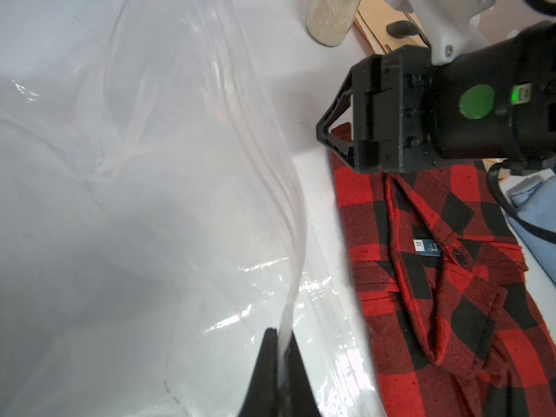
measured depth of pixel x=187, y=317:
17 centimetres.
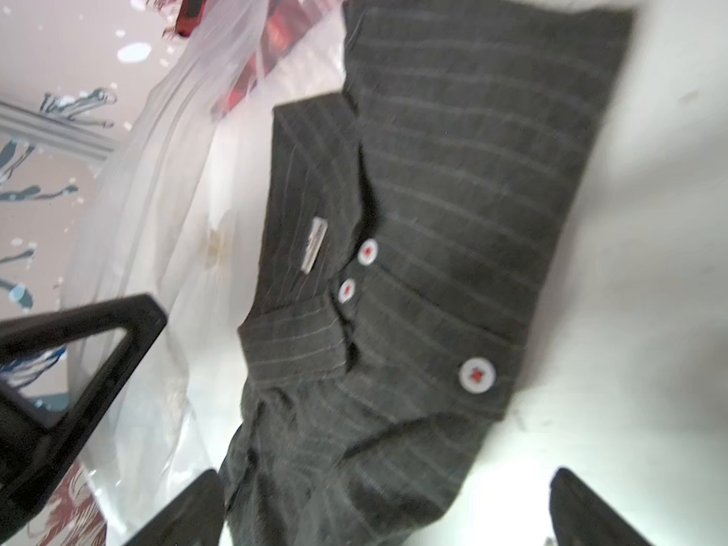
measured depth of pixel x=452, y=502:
15 centimetres.
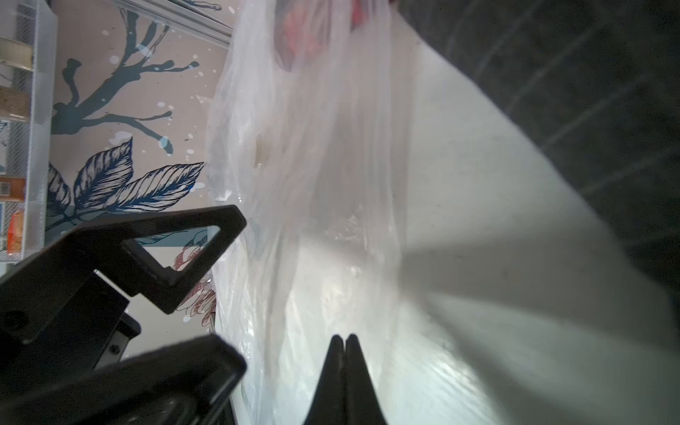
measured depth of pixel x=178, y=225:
13 centimetres.
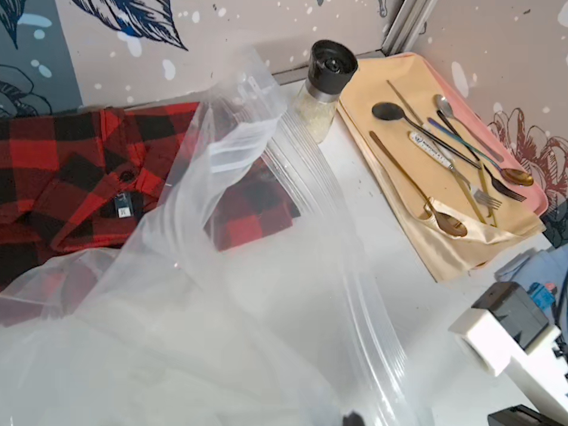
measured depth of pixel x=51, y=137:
46 centimetres.
